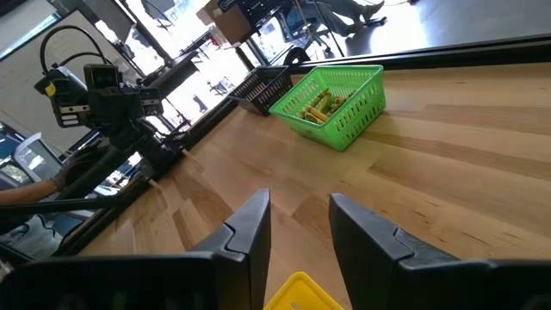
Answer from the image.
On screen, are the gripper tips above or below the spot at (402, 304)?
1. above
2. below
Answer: 1
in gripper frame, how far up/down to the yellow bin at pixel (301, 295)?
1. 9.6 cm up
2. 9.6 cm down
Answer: 2
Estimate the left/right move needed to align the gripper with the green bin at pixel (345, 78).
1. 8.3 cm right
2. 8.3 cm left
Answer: 1
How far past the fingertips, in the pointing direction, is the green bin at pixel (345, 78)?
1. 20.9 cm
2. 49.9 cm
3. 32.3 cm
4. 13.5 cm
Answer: 3
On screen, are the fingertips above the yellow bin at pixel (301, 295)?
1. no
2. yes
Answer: 2
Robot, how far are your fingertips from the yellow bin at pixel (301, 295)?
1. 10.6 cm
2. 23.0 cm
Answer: 1
